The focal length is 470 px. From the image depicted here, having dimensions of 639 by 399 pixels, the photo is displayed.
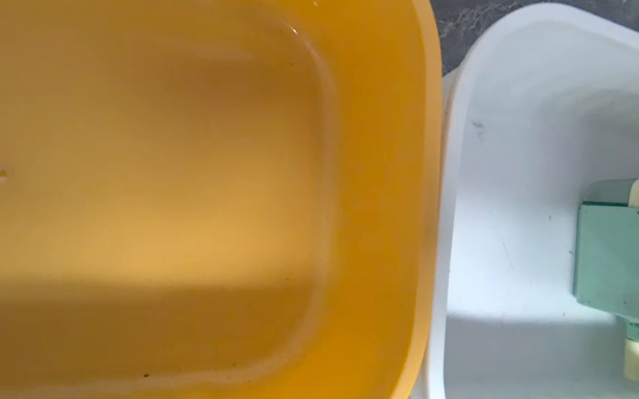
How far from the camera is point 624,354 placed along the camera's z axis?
9.58 inches

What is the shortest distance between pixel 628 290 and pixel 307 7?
18.5 cm

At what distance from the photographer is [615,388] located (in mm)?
237

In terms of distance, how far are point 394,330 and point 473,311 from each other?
0.089 metres

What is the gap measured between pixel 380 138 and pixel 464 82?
3.4 cm

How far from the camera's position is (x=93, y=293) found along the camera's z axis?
167mm

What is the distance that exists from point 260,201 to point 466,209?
3.80 inches

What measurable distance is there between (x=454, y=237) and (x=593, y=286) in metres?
0.080

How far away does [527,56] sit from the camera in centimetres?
17.8

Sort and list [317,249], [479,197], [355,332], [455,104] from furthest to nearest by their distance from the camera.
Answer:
1. [479,197]
2. [317,249]
3. [355,332]
4. [455,104]

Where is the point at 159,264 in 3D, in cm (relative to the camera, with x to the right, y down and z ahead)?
(-5.5, 2.2, 17.3)

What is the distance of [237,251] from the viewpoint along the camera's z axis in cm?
18.1

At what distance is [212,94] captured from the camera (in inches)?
7.05

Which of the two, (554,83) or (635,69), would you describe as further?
(554,83)

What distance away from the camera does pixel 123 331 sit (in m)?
0.170

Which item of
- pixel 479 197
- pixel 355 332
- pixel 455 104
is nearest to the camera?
pixel 455 104

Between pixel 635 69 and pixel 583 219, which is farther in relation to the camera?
pixel 583 219

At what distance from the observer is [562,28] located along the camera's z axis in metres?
0.158

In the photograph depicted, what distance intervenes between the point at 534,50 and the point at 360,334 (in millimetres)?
121

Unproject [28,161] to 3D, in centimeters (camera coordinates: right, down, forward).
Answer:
(-9.1, -1.1, 16.3)

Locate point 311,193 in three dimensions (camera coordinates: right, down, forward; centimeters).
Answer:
(-0.2, -0.2, 19.0)

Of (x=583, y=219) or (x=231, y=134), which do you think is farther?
(x=583, y=219)

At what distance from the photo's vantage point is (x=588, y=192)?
23.4 centimetres
